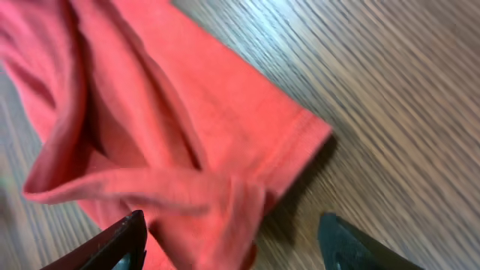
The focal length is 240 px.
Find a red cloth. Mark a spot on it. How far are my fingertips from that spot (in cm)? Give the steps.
Where the fingertips would meet: at (237, 223), depth: about 9.5 cm
Red cloth: at (178, 141), depth: about 12.4 cm
Forward = object depth - fingertip depth = 12.4 - 9.5 = 2.9 cm
Right of the fingertips: about -3.0 cm
Down from the fingertips: about -3.1 cm
Distance = sqrt(forward^2 + right^2 + down^2) = sqrt(2.9^2 + (-3.0)^2 + (-3.1)^2) = 5.2 cm
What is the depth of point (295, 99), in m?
0.118
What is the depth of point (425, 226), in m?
0.097
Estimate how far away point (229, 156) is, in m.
0.115
